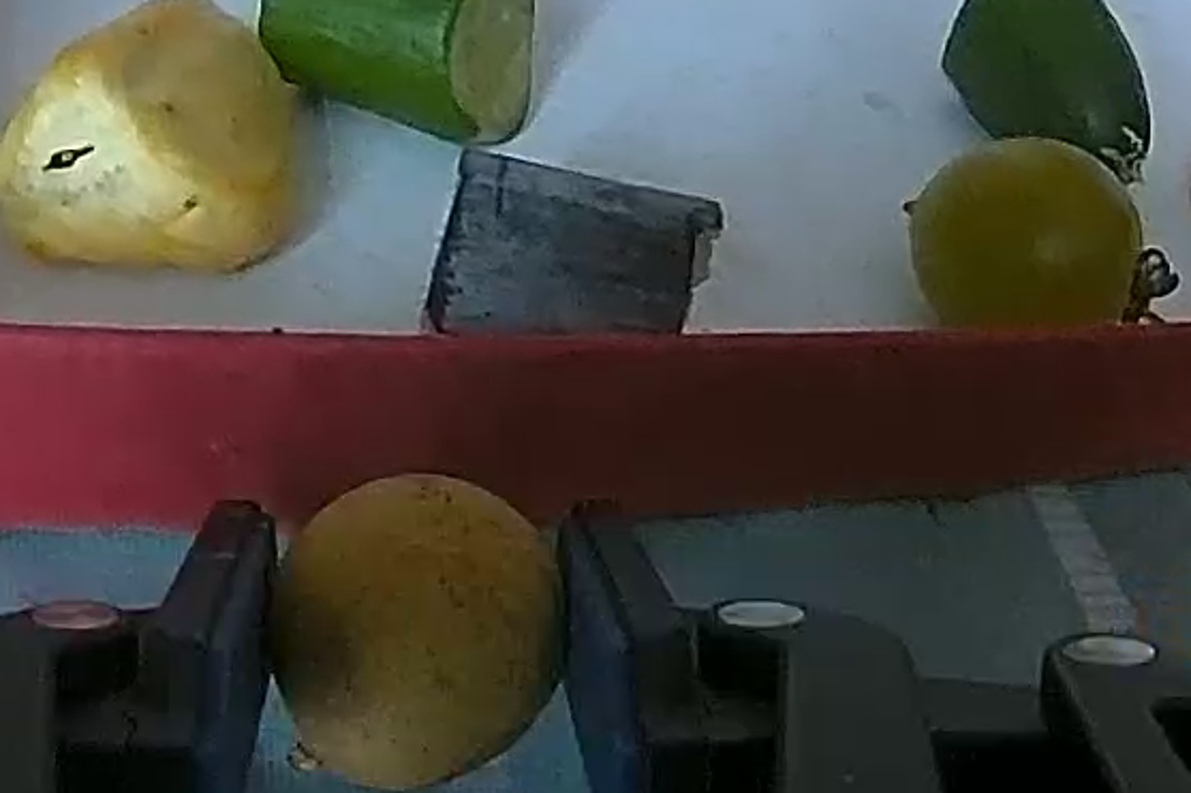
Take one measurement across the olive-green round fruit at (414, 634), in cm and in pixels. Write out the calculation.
True size ≈ 2.7 cm
Edges: (414, 475), (414, 787)
Apparent size = 787 − 475 = 312 px
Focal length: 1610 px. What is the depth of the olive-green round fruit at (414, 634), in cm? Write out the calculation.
Depth = focal length × true size / apparent size = 1610 × 2.7 / 312 = 13.9 cm
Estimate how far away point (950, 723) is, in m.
0.092
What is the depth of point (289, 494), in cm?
18.3
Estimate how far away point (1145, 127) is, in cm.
26.7
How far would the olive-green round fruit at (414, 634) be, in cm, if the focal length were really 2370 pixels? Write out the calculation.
Depth = focal length × true size / apparent size = 2370 × 2.7 / 312 = 20.5 cm
